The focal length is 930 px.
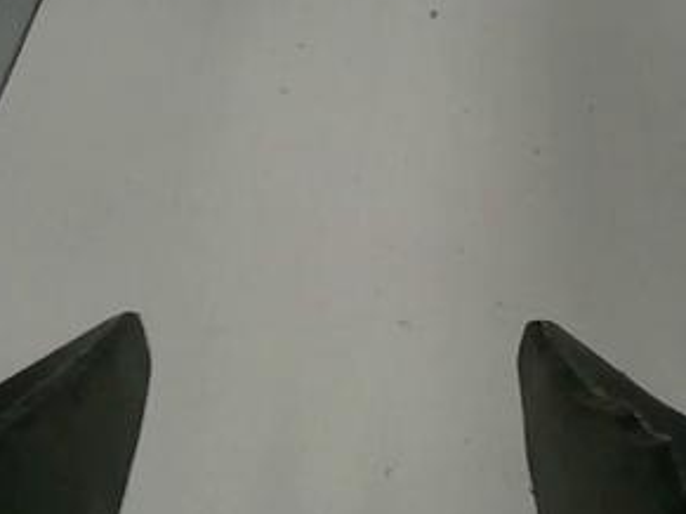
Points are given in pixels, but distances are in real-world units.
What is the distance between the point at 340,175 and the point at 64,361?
1.069ft

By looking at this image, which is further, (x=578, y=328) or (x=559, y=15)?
(x=559, y=15)

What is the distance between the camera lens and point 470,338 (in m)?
0.400

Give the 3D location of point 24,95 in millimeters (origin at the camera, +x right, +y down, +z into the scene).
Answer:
(-154, -78, 448)

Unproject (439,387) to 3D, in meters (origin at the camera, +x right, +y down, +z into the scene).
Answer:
(0.040, 0.054, 0.385)

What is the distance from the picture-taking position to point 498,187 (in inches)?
17.63

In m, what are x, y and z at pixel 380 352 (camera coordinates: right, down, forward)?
(0.016, 0.040, 0.391)

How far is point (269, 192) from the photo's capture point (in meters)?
0.432

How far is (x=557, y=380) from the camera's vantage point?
12.3cm

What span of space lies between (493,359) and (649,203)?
12.6 cm

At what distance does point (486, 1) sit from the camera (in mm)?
523

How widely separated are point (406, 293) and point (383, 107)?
110 mm

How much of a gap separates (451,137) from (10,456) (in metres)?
0.386

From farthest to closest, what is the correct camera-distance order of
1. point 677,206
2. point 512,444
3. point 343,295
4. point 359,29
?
point 359,29 → point 677,206 → point 343,295 → point 512,444

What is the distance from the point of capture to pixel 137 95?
0.456 metres

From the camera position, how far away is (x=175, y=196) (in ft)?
1.394

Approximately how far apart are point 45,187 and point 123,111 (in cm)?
5.6

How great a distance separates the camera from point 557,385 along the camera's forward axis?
12.3cm

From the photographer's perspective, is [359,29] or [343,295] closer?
[343,295]

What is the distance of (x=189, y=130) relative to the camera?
447 mm

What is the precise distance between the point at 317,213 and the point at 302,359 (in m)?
0.075

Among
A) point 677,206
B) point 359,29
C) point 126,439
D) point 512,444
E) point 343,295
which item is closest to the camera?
point 126,439

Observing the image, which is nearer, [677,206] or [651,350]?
[651,350]
